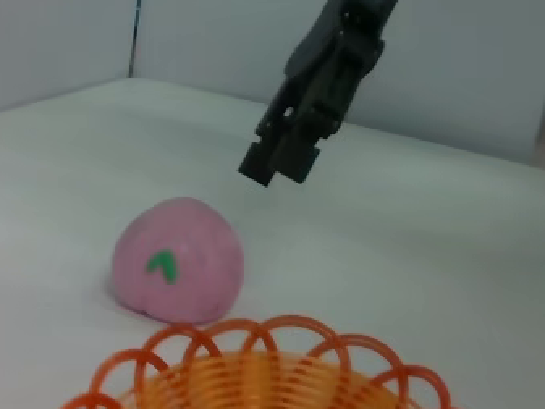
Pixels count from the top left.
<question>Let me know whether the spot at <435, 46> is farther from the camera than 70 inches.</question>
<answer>No.</answer>
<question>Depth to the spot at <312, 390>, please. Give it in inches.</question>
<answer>14.4 inches.</answer>
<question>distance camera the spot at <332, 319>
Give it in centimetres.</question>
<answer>47.7 centimetres.</answer>
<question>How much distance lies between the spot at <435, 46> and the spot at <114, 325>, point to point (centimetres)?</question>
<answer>44.6 centimetres.</answer>
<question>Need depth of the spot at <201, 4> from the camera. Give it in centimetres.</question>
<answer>83.5 centimetres.</answer>
